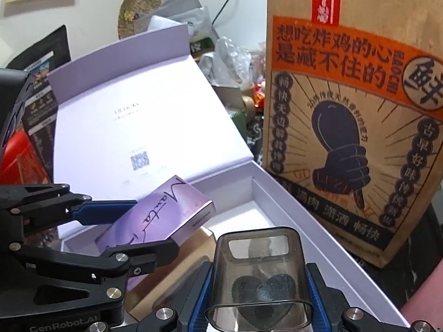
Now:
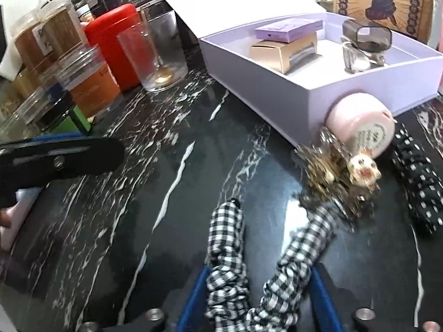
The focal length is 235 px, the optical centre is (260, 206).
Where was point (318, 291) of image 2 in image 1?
on the gripper
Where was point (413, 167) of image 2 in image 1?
out of view
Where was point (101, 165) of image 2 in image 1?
moved
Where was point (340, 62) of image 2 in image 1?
hidden
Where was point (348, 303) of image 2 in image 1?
on the gripper
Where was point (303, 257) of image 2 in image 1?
out of view
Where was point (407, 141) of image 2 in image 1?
out of view
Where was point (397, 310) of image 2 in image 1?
out of view
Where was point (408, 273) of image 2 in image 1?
out of view
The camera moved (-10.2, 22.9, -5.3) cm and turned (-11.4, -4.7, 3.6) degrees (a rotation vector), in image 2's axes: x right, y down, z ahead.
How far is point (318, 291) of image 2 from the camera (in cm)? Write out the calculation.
Match in image 1: it moves with the camera, so can't triangulate
Estimated depth ~ 9.9 cm
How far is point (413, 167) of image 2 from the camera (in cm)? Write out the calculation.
Match in image 1: out of view, so can't triangulate
Estimated depth ~ 13.1 cm
